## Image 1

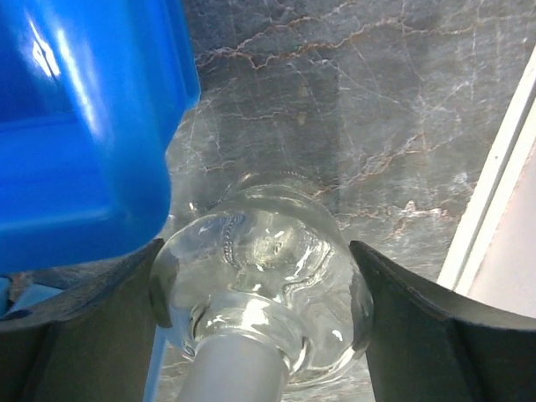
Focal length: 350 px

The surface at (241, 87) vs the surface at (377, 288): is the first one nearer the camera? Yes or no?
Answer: no
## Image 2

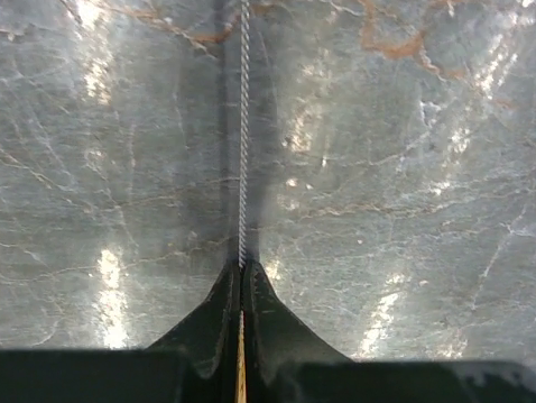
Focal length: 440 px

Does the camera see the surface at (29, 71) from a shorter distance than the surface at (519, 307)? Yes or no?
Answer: yes
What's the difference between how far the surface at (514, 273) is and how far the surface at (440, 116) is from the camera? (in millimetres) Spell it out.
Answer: thirty-nine millimetres
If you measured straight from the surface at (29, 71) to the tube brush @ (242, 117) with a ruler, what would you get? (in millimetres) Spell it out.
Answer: fifty-four millimetres
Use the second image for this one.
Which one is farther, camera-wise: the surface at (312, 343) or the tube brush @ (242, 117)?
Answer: the tube brush @ (242, 117)
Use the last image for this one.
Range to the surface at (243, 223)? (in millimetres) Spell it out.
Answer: one hundred thirty-nine millimetres
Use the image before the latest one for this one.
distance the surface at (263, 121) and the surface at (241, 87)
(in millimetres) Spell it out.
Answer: sixteen millimetres
